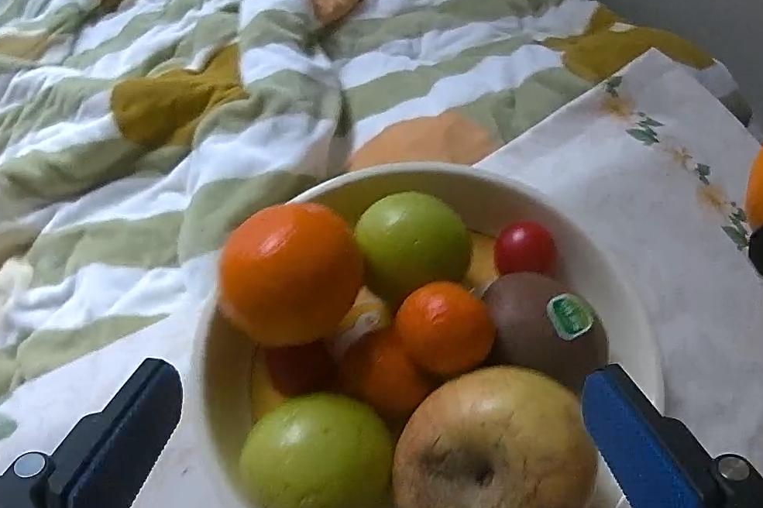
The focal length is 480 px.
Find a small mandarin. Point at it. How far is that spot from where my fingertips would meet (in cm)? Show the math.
Where the fingertips would meet: pixel (384, 352), depth ≈ 13.1 cm
Small mandarin: pixel (442, 326), depth ≈ 16.4 cm
Ahead = object depth - fingertip depth = 16.4 - 13.1 = 3.3 cm
Right of the fingertips ≈ 2.0 cm
Down from the fingertips ≈ -0.1 cm
Total distance = √(ahead² + right² + down²) = √(3.3² + 2.0² + (-0.1)²) = 3.9 cm
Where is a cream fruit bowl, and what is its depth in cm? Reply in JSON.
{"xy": [620, 290], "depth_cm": 20.2}
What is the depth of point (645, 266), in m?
0.246
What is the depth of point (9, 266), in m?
0.419
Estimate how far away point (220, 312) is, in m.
0.190
